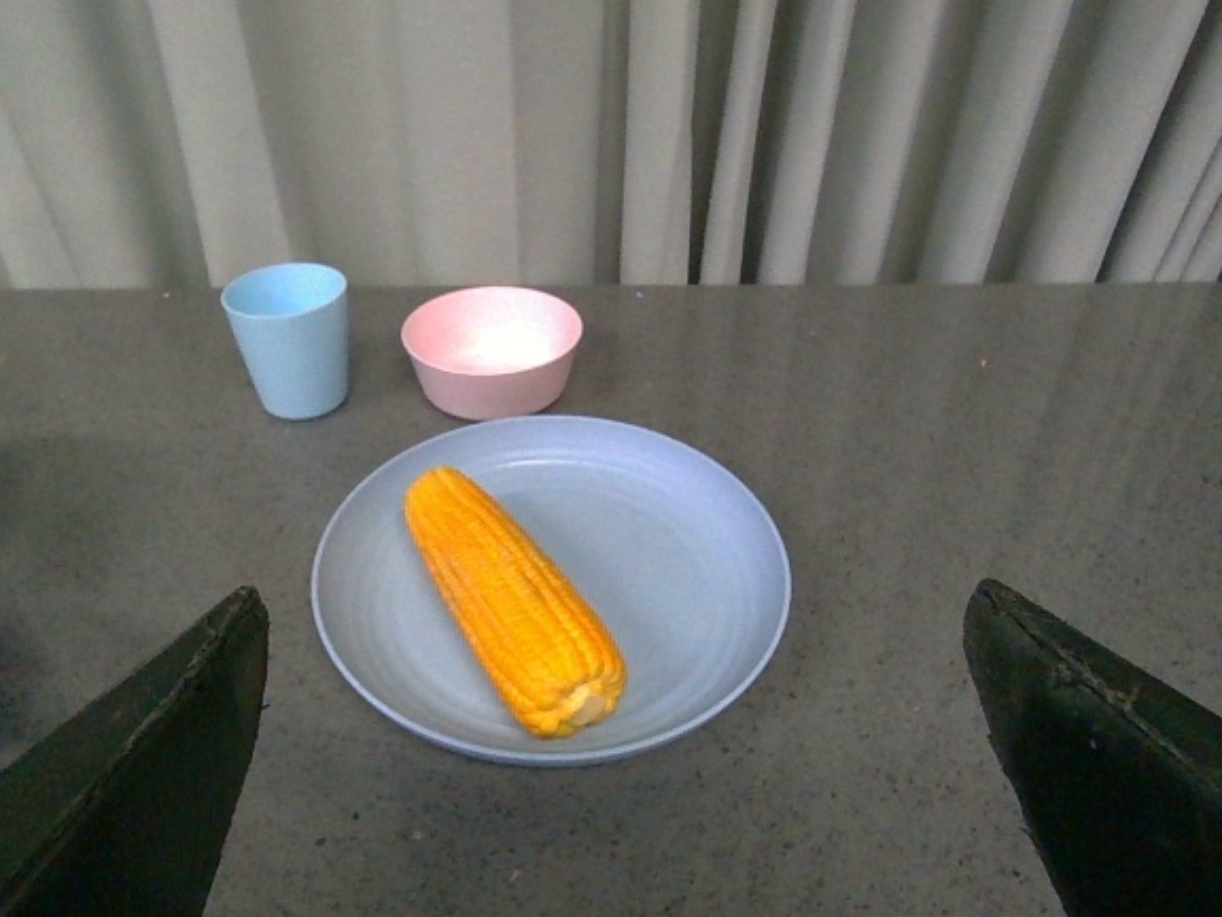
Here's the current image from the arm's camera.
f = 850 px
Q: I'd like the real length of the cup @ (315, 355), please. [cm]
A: 10.5
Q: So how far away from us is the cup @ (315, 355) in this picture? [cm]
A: 52.9
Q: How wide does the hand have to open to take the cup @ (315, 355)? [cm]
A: 6.7
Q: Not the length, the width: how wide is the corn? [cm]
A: 4.8
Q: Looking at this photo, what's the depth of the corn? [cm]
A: 33.9
